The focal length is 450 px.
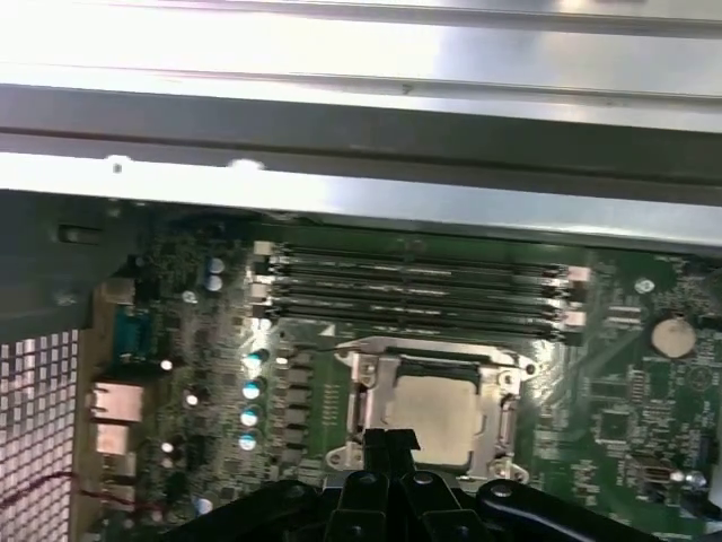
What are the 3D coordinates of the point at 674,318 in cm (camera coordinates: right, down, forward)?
(15.5, 2.0, 21.8)

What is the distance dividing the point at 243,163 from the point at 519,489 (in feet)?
0.319

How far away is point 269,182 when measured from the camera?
8.0cm

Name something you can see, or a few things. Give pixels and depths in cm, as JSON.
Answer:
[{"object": "cpu", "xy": [441, 402], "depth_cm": 22.3}]

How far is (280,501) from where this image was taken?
0.339 ft

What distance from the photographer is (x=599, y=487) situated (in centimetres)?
22.9

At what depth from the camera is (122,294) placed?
0.211 m

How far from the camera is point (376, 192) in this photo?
3.11 inches

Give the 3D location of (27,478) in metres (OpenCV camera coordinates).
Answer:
(-0.133, 0.080, 0.177)

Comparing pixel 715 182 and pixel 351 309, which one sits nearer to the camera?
pixel 715 182

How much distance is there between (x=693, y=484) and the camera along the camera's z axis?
226 millimetres

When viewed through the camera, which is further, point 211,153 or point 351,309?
point 351,309

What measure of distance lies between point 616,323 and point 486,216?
0.186 m

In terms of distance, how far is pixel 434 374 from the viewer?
0.225m

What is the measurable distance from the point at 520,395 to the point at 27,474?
0.729 ft

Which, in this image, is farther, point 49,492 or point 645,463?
point 645,463

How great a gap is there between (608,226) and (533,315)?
6.17 inches

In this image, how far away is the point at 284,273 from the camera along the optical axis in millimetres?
229
